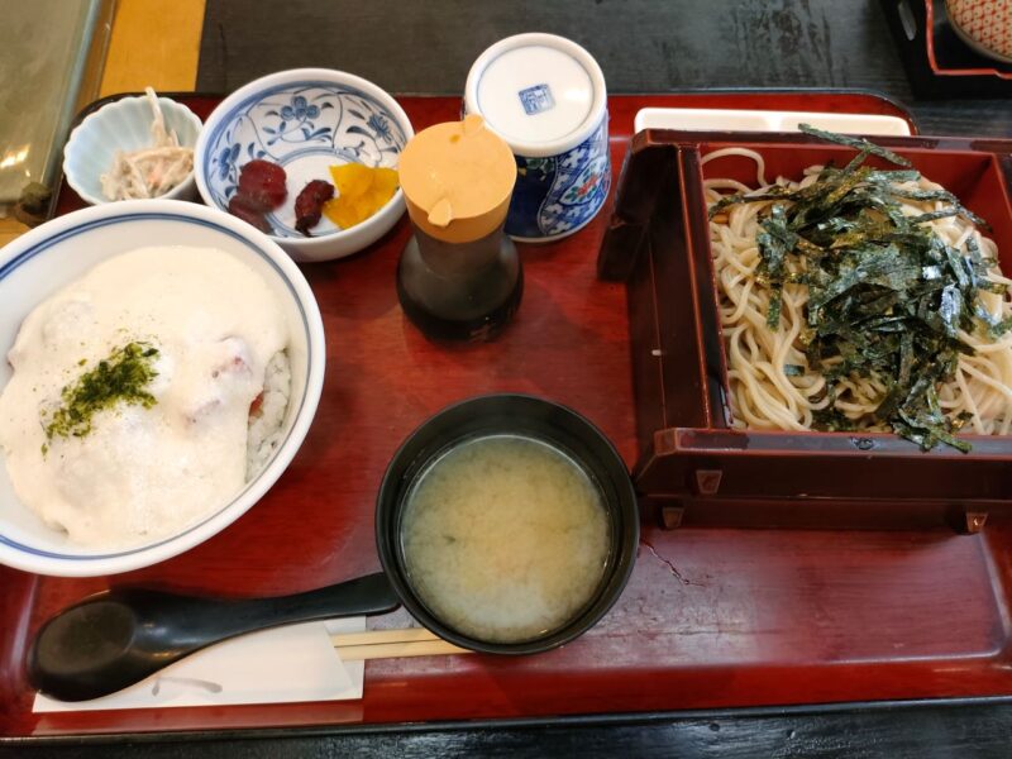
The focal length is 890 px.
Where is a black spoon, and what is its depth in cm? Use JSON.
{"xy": [172, 631], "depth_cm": 36.0}
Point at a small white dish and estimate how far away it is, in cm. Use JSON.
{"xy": [765, 120], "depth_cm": 48.1}
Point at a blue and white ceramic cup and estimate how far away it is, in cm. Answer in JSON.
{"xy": [545, 130], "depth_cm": 40.5}
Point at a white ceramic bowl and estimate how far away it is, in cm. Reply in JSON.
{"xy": [305, 149], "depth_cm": 46.3}
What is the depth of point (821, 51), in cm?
58.4
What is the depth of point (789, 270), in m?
0.39
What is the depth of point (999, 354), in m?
0.38
